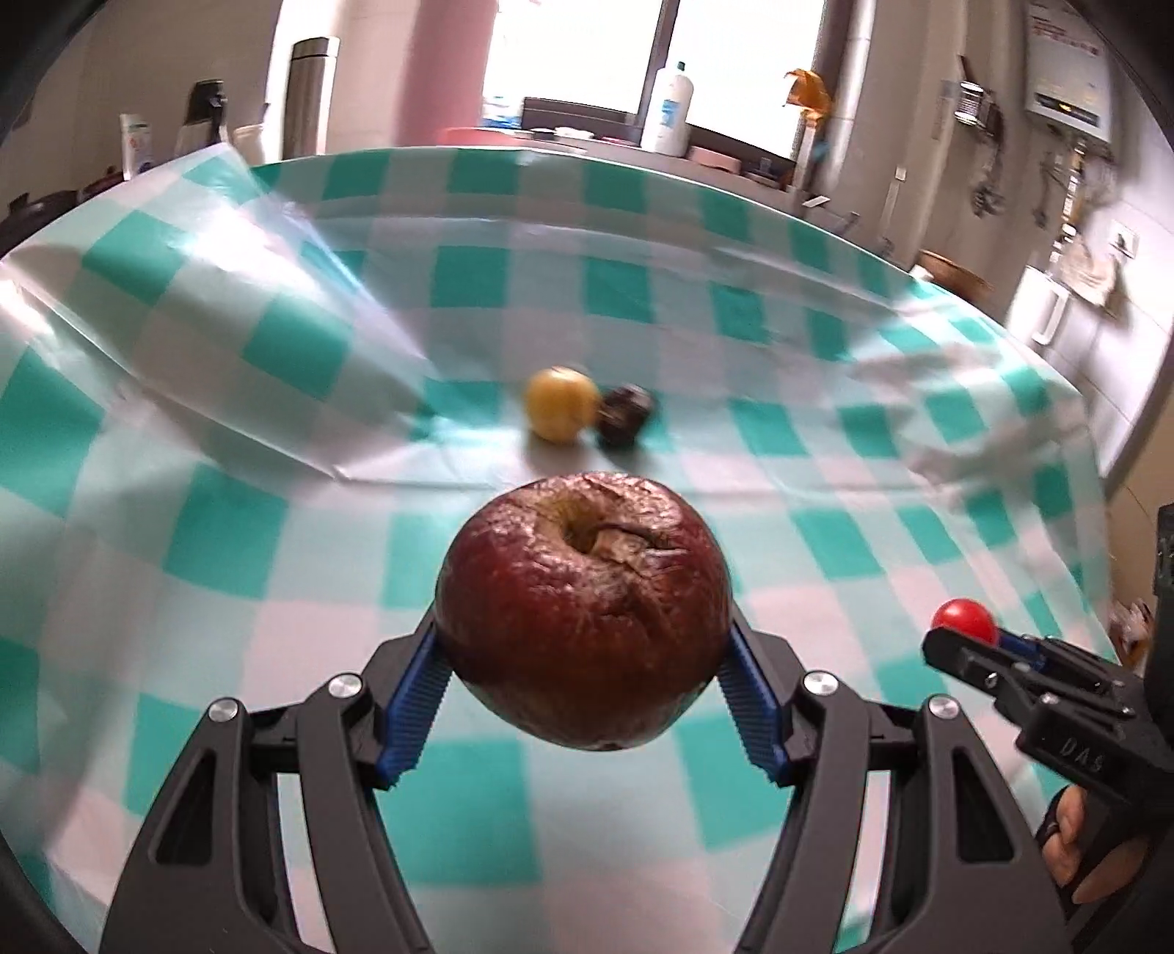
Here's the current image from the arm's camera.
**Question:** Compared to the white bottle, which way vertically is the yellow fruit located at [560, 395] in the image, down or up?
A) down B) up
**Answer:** A) down

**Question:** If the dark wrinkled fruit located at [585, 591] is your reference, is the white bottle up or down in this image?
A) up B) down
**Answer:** A) up

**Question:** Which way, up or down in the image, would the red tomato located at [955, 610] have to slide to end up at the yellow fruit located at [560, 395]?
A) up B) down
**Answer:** A) up

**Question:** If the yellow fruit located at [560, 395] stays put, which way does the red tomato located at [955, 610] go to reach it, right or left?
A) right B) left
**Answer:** B) left

